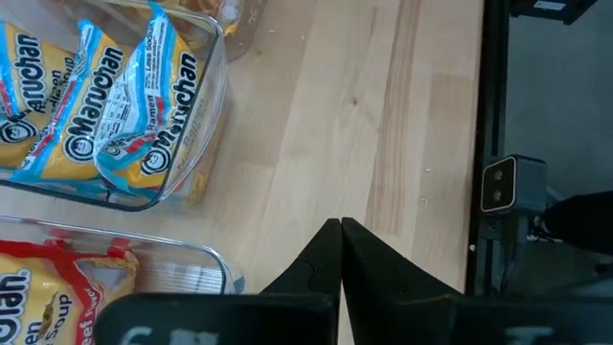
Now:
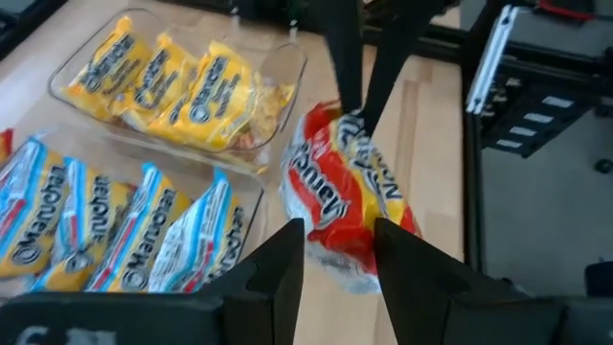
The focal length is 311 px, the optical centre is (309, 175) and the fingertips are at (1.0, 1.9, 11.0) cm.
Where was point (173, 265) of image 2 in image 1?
[120, 127]
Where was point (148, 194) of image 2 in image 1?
[88, 54]
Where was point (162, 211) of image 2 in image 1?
[105, 72]
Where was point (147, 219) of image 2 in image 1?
[89, 81]
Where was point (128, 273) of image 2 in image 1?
[72, 138]
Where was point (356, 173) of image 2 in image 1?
out of view
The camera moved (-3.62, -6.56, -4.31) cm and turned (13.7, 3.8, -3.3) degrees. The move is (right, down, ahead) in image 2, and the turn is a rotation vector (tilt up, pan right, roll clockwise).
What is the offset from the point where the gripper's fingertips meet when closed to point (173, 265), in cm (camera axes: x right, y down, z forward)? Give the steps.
Match in image 1: (120, 127)
Lens distortion: small
With the camera's turn undone = (120, 127) rotated by (-13.7, -3.8, 3.3) degrees = (94, 190)
Parallax in x = 94 - 173 = -79 px
Pixels from centre = 94 - 309 = -215 px
Depth = (focal length * move right - pixels from centre * move ahead) / parallax = (311 * (-3.62) - (-215) * (-4.31)) / (-79) = (-1125.82 - 926.65) / (-79) = -2052.47 / (-79) = 26.0 cm
Right of the camera = (x - centre x) * depth / focal length = (173 - 309) * 26.0 / 311 = -11.4 cm
Down from the camera = (y - centre y) * depth / focal length = (265 - 175) * 26.0 / 311 = 7.5 cm
From the fingertips = (right, down, depth) - fingertips = (-11.4, 7.5, 26.0) - (1.0, 1.9, 11.0) = (-12.4, 5.6, 15.0) cm
Would closing now pinch that exact spot? no
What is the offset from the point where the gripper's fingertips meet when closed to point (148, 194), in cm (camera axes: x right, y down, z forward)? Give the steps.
Match in image 1: (88, 54)
Lens distortion: small
With the camera's turn undone = (88, 54) rotated by (-13.7, -3.8, 3.3) degrees = (77, 117)
Parallax in y = 117 - 194 = -77 px
Pixels from centre = 117 - 175 = -58 px
Depth = (focal length * move down - pixels from centre * move ahead) / parallax = (311 * (-6.56) - (-58) * (-4.31)) / (-77) = (-2040.16 - 249.98) / (-77) = -2290.14 / (-77) = 29.7 cm
Right of the camera = (x - centre x) * depth / focal length = (148 - 309) * 29.7 / 311 = -15.4 cm
Down from the camera = (y - centre y) * depth / focal length = (194 - 175) * 29.7 / 311 = 1.8 cm
From the fingertips = (right, down, depth) - fingertips = (-15.4, 1.8, 29.7) - (1.0, 1.9, 11.0) = (-16.4, -0.1, 18.7) cm
Would closing now pinch that exact spot? no
